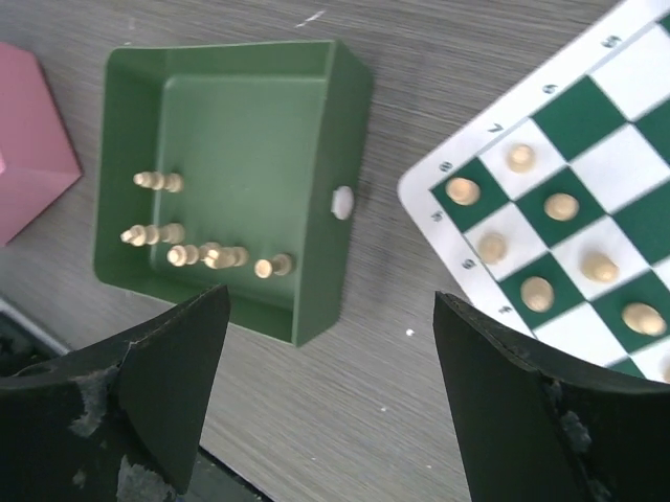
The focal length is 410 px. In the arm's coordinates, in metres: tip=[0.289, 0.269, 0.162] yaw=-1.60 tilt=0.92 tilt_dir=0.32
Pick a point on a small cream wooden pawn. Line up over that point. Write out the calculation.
Small cream wooden pawn: pixel (641, 318)
Where the gripper would land: (420, 271)
Error right in the image ≈ 0.123 m
Error up in the image ≈ -0.019 m
Image right, in the arm's axes = (cos(yaw), sin(yaw)) = (cos(-1.60), sin(-1.60)) = (-0.029, -1.000)
Image up, in the arm's axes = (-sin(yaw), cos(yaw)) = (1.000, -0.029)
Move = error right × image right + error up × image up = 0.123 × (-0.029, -1.000) + (-0.019) × (1.000, -0.029) = (-0.023, -0.122) m
Goal = tip + move = (0.289, 0.269) + (-0.023, -0.122) = (0.266, 0.147) m
Distance to move = √((-0.023)² + (-0.122)²) = 0.124 m
Lined up before moving (within 0.02 m)? 0.124 ≥ 0.02, so no
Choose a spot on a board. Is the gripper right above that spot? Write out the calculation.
Board: pixel (592, 110)
Where the gripper would land: (420, 271)
Error right in the image ≈ 0.099 m
Error up in the image ≈ 0.097 m
Image right, in the arm's axes = (cos(yaw), sin(yaw)) = (cos(-1.60), sin(-1.60)) = (-0.029, -1.000)
Image up, in the arm's axes = (-sin(yaw), cos(yaw)) = (1.000, -0.029)
Move = error right × image right + error up × image up = 0.099 × (-0.029, -1.000) + 0.097 × (1.000, -0.029) = (0.094, -0.102) m
Goal = tip + move = (0.289, 0.269) + (0.094, -0.102) = (0.383, 0.167) m
Distance to move = √(0.094² + (-0.102)²) = 0.139 m
Lined up (within 0.02 m)? 0.139 ≥ 0.02, so no
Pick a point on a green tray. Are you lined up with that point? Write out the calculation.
Green tray: pixel (259, 124)
Where the gripper would land: (420, 271)
Error right in the image ≈ -0.126 m
Error up in the image ≈ 0.111 m
Image right, in the arm's axes = (cos(yaw), sin(yaw)) = (cos(-1.60), sin(-1.60)) = (-0.029, -1.000)
Image up, in the arm's axes = (-sin(yaw), cos(yaw)) = (1.000, -0.029)
Move = error right × image right + error up × image up = -0.126 × (-0.029, -1.000) + 0.111 × (1.000, -0.029) = (0.115, 0.123) m
Goal = tip + move = (0.289, 0.269) + (0.115, 0.123) = (0.404, 0.392) m
Distance to move = √(0.115² + 0.123²) = 0.168 m
Lined up (within 0.02 m)? 0.168 ≥ 0.02, so no
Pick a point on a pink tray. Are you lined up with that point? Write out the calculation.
Pink tray: pixel (38, 161)
Where the gripper would land: (420, 271)
Error right in the image ≈ -0.340 m
Error up in the image ≈ 0.092 m
Image right, in the arm's axes = (cos(yaw), sin(yaw)) = (cos(-1.60), sin(-1.60)) = (-0.029, -1.000)
Image up, in the arm's axes = (-sin(yaw), cos(yaw)) = (1.000, -0.029)
Move = error right × image right + error up × image up = -0.340 × (-0.029, -1.000) + 0.092 × (1.000, -0.029) = (0.102, 0.337) m
Goal = tip + move = (0.289, 0.269) + (0.102, 0.337) = (0.391, 0.606) m
Distance to move = √(0.102² + 0.337²) = 0.352 m
Lined up (within 0.02 m)? 0.352 ≥ 0.02, so no
